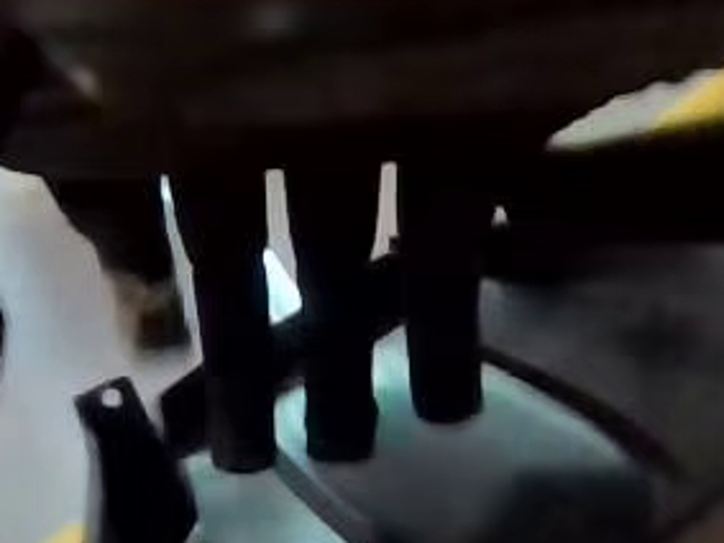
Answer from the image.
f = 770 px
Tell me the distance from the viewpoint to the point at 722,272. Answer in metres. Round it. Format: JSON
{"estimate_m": 0.17}

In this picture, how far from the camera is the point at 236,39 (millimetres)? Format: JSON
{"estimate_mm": 57}

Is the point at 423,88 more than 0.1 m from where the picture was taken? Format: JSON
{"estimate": false}

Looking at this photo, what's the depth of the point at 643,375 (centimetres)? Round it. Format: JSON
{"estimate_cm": 16}

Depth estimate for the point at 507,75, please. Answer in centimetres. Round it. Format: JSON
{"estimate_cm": 7}

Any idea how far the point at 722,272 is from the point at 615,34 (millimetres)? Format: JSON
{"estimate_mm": 122}

